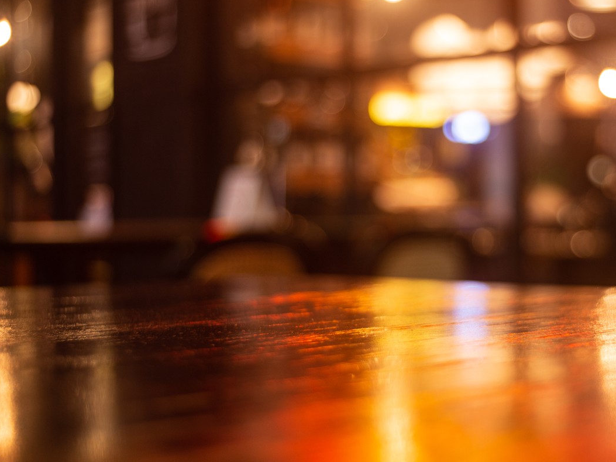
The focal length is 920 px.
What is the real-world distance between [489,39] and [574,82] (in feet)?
4.43

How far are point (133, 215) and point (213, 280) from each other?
18.0 ft

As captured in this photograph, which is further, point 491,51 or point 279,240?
point 491,51

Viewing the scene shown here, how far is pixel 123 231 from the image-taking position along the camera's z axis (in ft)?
13.5

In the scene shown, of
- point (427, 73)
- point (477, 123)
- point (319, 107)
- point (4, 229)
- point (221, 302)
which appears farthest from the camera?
point (477, 123)

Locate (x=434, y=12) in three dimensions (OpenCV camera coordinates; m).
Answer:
(1.52, -2.64, 10.99)

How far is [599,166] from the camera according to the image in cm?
1017

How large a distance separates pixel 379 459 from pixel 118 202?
6.73 metres

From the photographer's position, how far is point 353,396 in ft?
1.57

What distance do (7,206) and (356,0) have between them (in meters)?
3.62

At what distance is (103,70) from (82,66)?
0.34 m

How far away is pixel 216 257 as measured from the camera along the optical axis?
2909 mm

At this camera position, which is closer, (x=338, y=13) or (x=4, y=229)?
(x=4, y=229)

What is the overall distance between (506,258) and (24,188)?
4.48 m

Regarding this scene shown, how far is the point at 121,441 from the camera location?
0.39 metres

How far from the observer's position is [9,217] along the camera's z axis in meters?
7.89

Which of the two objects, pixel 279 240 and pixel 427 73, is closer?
pixel 279 240

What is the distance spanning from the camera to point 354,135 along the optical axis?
19.1ft

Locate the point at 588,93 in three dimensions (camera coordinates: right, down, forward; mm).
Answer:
(3116, -1526, 9963)

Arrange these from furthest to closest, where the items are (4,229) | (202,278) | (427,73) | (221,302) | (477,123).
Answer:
(477,123) → (427,73) → (4,229) → (202,278) → (221,302)

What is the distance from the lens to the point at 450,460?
1.15 feet

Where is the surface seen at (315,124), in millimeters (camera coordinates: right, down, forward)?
(61, -824, 7159)

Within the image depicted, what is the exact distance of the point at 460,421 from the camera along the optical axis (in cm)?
41
